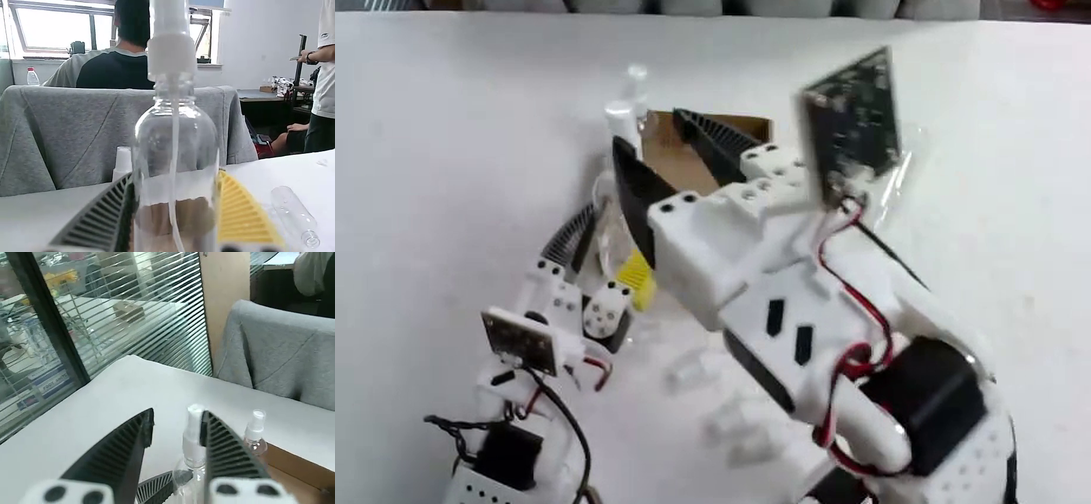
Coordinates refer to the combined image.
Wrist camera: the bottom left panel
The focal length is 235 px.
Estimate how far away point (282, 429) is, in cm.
45.0
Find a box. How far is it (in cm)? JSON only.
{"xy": [300, 467], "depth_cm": 37.1}
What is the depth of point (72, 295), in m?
0.75
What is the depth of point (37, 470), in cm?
48.9
